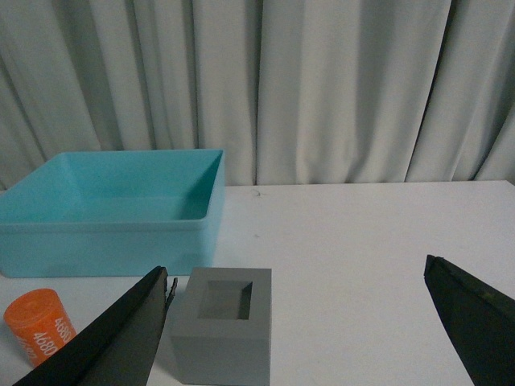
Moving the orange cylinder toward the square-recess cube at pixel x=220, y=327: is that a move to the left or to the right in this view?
Right
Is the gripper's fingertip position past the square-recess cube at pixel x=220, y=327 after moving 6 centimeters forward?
No
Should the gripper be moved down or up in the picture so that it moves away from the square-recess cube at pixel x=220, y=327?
Up
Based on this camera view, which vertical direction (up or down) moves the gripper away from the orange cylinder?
Up
